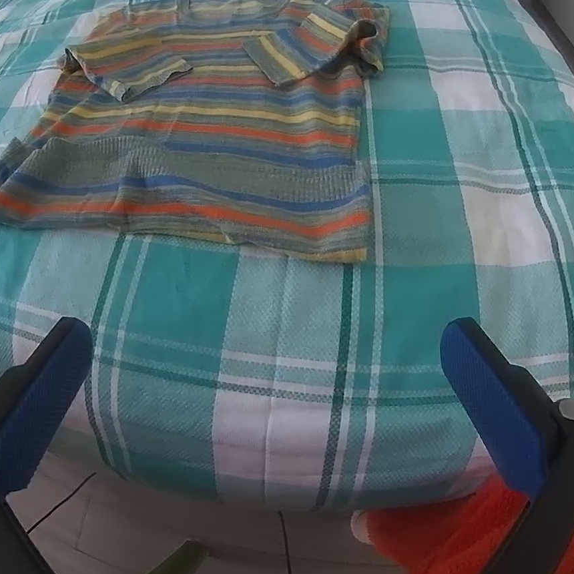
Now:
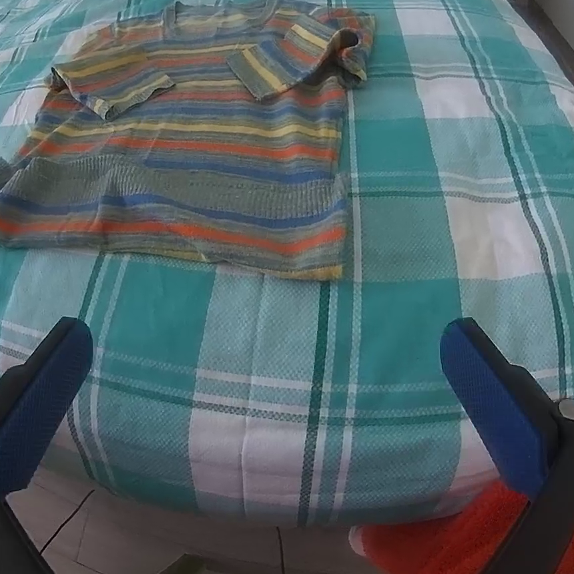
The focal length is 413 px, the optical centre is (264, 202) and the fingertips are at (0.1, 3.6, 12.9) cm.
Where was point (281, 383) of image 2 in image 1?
[306, 364]
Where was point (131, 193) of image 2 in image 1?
[153, 174]
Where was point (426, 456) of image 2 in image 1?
[445, 436]
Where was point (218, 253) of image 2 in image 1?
[243, 235]
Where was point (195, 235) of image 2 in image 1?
[219, 216]
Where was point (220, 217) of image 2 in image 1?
[244, 200]
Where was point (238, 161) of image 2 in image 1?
[259, 146]
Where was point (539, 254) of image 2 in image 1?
[550, 245]
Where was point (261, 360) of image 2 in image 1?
[287, 342]
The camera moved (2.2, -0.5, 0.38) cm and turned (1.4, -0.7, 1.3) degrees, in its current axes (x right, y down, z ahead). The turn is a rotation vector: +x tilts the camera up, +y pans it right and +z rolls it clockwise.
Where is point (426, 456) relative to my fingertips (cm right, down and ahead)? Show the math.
Same point in image 1: (445, 436)
Lens distortion: too large to triangulate
Depth by eye ≈ 21.0 cm
Right of the camera ≈ 10.3 cm
Down from the camera ≈ 16.0 cm
From the fingertips = (right, down, depth) − fingertips = (10.3, 16.0, 21.0) − (0.1, 3.6, 12.9) = (10.2, 12.4, 8.1) cm
Between the fingers? no
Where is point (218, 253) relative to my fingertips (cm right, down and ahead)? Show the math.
Same point in image 1: (243, 235)
Lens distortion: small
Corrected for the turn = (243, 235) rotated by (-1.4, 0.7, -1.3) degrees = (249, 246)
Parallax in x = 249 − 218 = 31 px
Pixels from centre = 249 − 264 = -15 px
Depth = (focal length × move right − pixels from centre × move ahead) ÷ parallax = (413 × 2.2 − (-15) × 0.38) ÷ 31 = (908.6 − (-5.7)) ÷ 31 = 914.3 ÷ 31 = 29.5 cm
Right of the camera = (x − centre x) × depth ÷ focal length = (218 − 264) × 29.5 ÷ 413 = -3.3 cm
Down from the camera = (y − centre y) × depth ÷ focal length = (253 − 202) × 29.5 ÷ 413 = 3.6 cm
From the fingertips = (right, down, depth) − fingertips = (-3.3, 3.6, 29.5) − (0.1, 3.6, 12.9) = (-3.4, 0.0, 16.6) cm
Between the fingers? no
